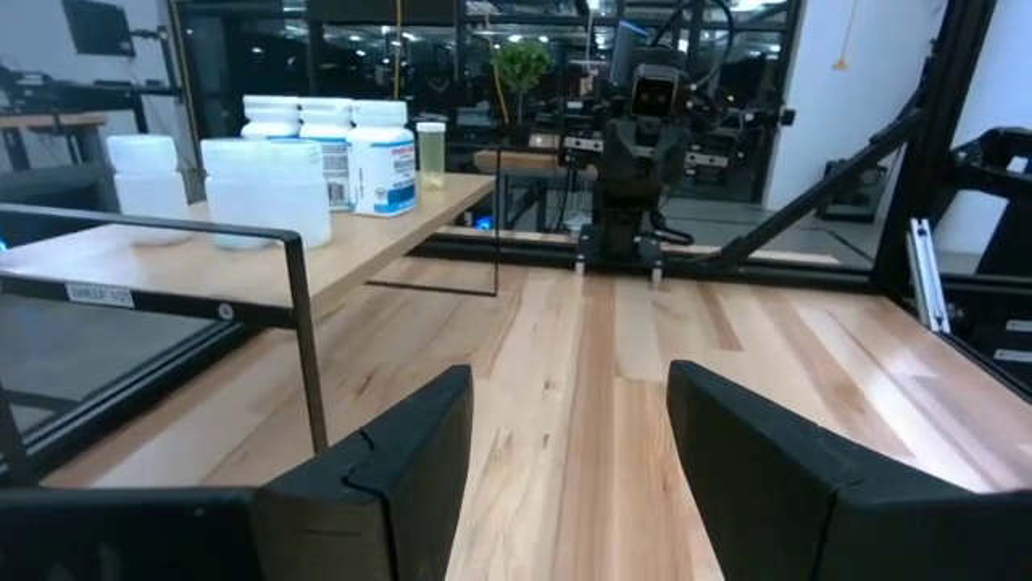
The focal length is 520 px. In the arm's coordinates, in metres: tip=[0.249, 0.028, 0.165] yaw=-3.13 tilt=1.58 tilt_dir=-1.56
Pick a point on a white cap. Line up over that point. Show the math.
White cap: at (381, 113)
Where the gripper would land: below the picture
Error right in the picture ~ -0.118 m
Error up in the picture ~ 0.311 m
Picture right, in the arm's axes = (cos(yaw), sin(yaw)) = (cos(-3.13), sin(-3.13)) = (-1.000, -0.012)
Picture up, in the arm's axes = (-sin(yaw), cos(yaw)) = (0.012, -1.000)
Move = error right * picture right + error up * picture up = -0.118 * (-1.000, -0.012) + 0.311 * (0.012, -1.000) = (0.122, -0.310) m
Goal = tip + move = (0.249, 0.028) + (0.122, -0.310) = (0.371, -0.282) m
Distance to move = sqrt(0.122**2 + (-0.310)**2) = 0.333 m
Already lined up (within 0.02 m)? 0.333 >= 0.02, so no
